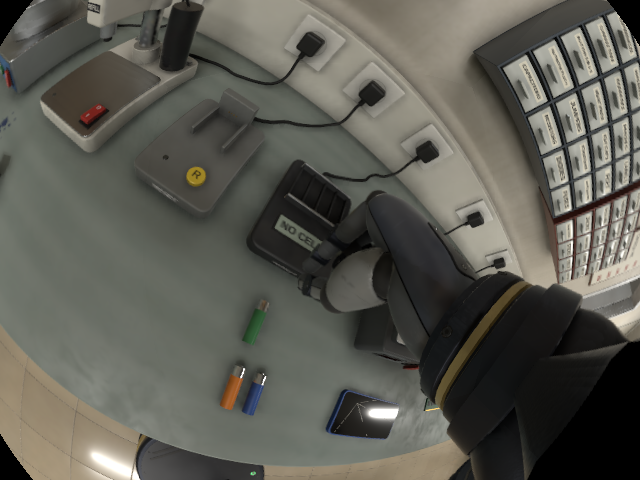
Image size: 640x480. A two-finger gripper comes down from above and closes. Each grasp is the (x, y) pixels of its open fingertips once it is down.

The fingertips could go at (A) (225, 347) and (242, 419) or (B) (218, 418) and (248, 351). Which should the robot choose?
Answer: B

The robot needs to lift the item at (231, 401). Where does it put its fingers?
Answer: [[223, 412], [241, 357]]

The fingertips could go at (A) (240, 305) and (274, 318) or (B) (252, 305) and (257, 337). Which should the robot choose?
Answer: A

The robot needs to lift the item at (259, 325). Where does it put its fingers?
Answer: [[240, 314], [269, 328]]

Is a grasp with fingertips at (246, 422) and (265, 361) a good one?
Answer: Yes

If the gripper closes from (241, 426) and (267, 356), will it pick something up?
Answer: Yes

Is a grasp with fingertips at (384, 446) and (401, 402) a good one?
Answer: No

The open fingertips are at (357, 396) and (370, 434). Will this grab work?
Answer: No

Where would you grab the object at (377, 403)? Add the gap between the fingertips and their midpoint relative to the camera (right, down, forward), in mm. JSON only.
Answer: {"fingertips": [[355, 442], [376, 391]], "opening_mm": 90, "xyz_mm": [70, 268, 262]}

